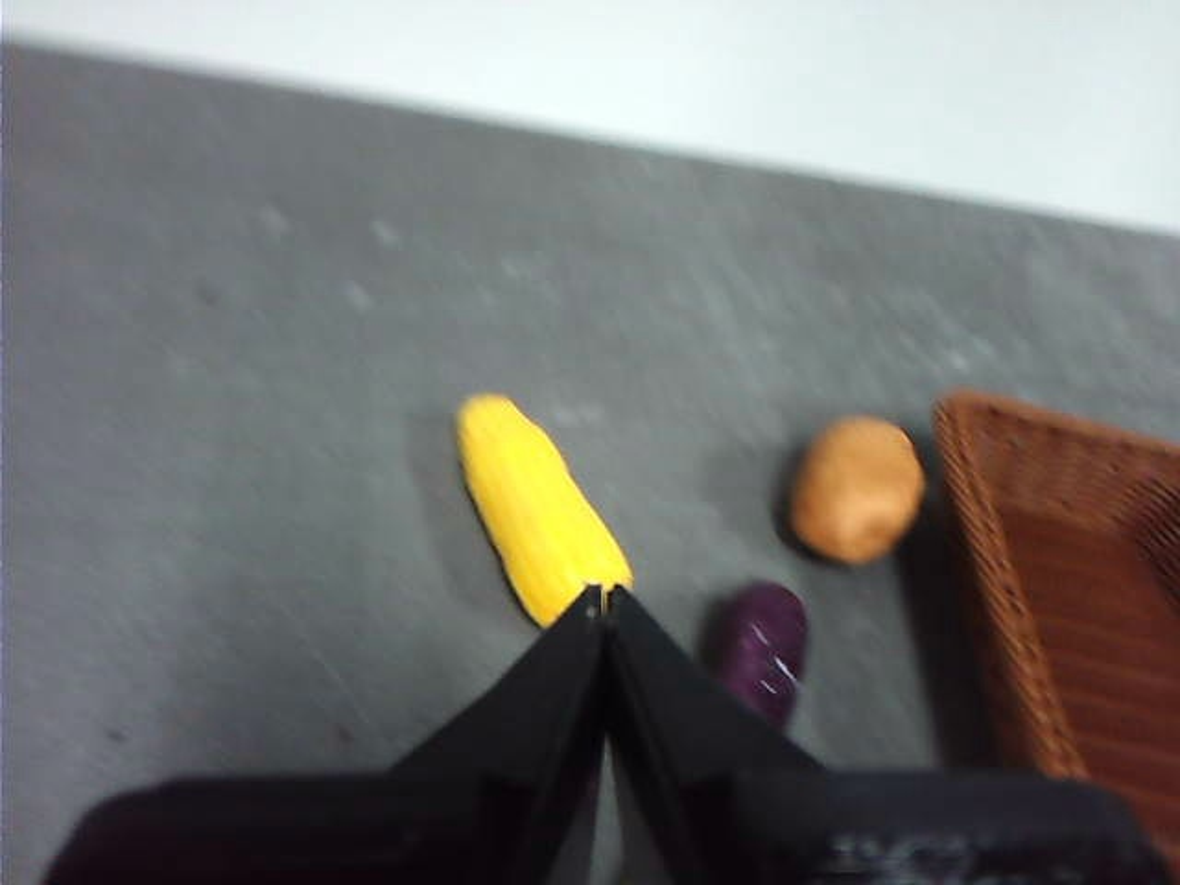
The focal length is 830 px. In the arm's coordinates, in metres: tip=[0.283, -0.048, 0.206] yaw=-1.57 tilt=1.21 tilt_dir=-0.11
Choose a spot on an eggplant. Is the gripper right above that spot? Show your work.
Eggplant: pixel (760, 649)
Spot straight below the gripper: below the picture
Gap right in the picture ≈ 0.106 m
Gap up in the picture ≈ 0.111 m
Picture right, in the arm's axes = (cos(yaw), sin(yaw)) = (cos(-1.57), sin(-1.57)) = (0.001, -1.000)
Picture up, in the arm's axes = (-sin(yaw), cos(yaw)) = (1.000, 0.001)
Move = gap right × picture right + gap up × picture up = 0.106 × (0.001, -1.000) + 0.111 × (1.000, 0.001) = (0.111, -0.106) m
Target = tip + move = (0.283, -0.048) + (0.111, -0.106) = (0.394, -0.154) m
Length of the move = √(0.111² + (-0.106)²) = 0.153 m
Lined up (within 0.02 m)? 0.153 ≥ 0.02, so no
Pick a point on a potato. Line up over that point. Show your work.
Potato: pixel (858, 487)
Spot straight below the gripper: below the picture
Gap right in the picture ≈ 0.163 m
Gap up in the picture ≈ 0.201 m
Picture right, in the arm's axes = (cos(yaw), sin(yaw)) = (cos(-1.57), sin(-1.57)) = (0.001, -1.000)
Picture up, in the arm's axes = (-sin(yaw), cos(yaw)) = (1.000, 0.001)
Move = gap right × picture right + gap up × picture up = 0.163 × (0.001, -1.000) + 0.201 × (1.000, 0.001) = (0.201, -0.163) m
Target = tip + move = (0.283, -0.048) + (0.201, -0.163) = (0.484, -0.211) m
Length of the move = √(0.201² + (-0.163)²) = 0.259 m
Already lined up (within 0.02 m)? 0.259 ≥ 0.02, so no
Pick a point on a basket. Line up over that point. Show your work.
Basket: pixel (1070, 590)
Spot straight below the gripper: below the picture
Gap right in the picture ≈ 0.313 m
Gap up in the picture ≈ 0.206 m
Picture right, in the arm's axes = (cos(yaw), sin(yaw)) = (cos(-1.57), sin(-1.57)) = (0.001, -1.000)
Picture up, in the arm's axes = (-sin(yaw), cos(yaw)) = (1.000, 0.001)
Move = gap right × picture right + gap up × picture up = 0.313 × (0.001, -1.000) + 0.206 × (1.000, 0.001) = (0.206, -0.313) m
Target = tip + move = (0.283, -0.048) + (0.206, -0.313) = (0.489, -0.361) m
Length of the move = √(0.206² + (-0.313)²) = 0.375 m
Already lined up (within 0.02 m)? 0.375 ≥ 0.02, so no
